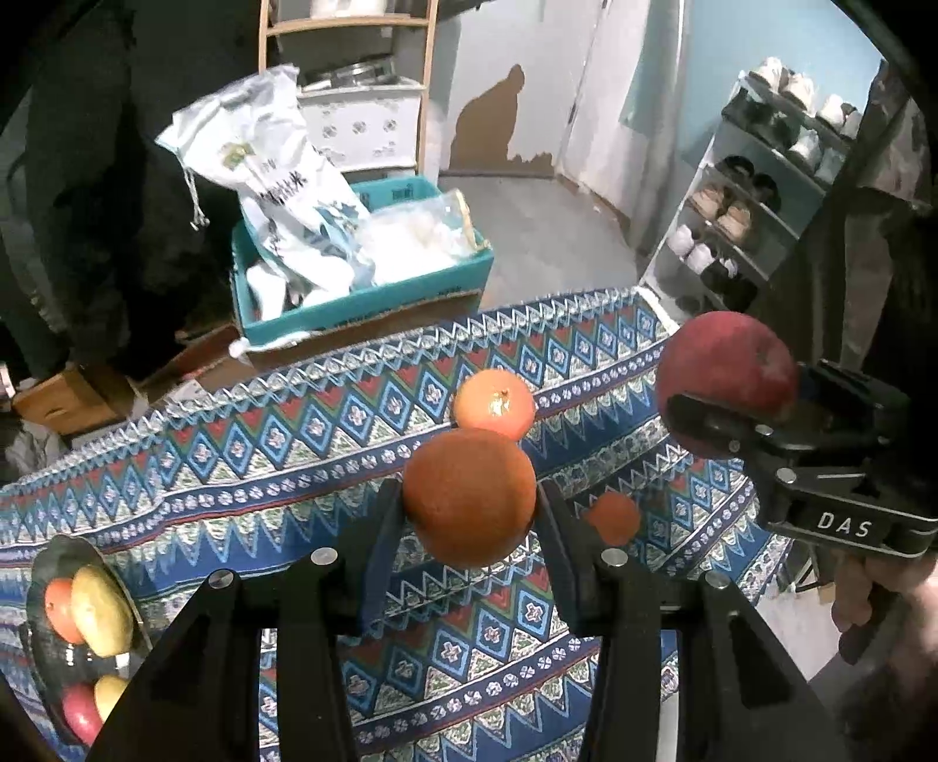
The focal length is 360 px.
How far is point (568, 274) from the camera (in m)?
1.101
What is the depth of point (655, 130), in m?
0.958
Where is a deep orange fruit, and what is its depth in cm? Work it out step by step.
Pixel: (470, 485)
Edges: (403, 498), (535, 498)
Size in pixels = 535 - 403 = 132 px
Physical size ≈ 4.0 cm
Distance = focal length × physical size / size in pixels = 360 × 4.0 / 132 = 10.9 cm
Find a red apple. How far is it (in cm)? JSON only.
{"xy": [727, 358], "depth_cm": 12.4}
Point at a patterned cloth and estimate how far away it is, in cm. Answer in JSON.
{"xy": [249, 477], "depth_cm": 24.9}
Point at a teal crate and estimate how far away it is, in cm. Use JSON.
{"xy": [467, 276], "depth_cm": 48.0}
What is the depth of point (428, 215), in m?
0.432
